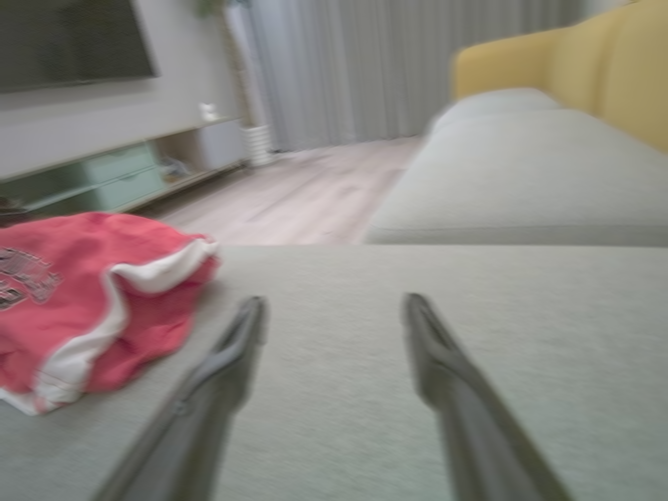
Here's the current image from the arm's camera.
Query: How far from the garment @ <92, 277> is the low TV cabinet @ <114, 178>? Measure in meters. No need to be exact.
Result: 2.1 metres
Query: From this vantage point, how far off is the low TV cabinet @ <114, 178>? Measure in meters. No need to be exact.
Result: 2.0 metres
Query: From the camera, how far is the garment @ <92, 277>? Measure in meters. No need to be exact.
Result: 0.3 metres
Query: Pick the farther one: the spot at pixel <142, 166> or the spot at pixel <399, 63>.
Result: the spot at pixel <399, 63>
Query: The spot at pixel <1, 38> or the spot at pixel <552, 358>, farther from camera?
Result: the spot at pixel <1, 38>
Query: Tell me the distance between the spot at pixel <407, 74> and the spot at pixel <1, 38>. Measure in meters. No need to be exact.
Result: 3.0 metres
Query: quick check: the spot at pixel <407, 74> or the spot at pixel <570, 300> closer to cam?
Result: the spot at pixel <570, 300>
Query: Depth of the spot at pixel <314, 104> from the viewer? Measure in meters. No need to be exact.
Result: 3.8 metres
